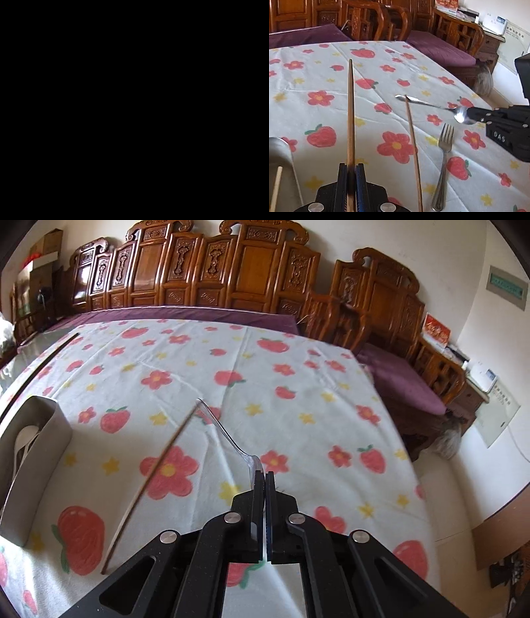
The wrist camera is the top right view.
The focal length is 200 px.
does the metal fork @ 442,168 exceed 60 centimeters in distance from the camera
no
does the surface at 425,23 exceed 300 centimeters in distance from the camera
no
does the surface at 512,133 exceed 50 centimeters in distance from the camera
no
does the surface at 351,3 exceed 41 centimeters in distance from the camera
yes
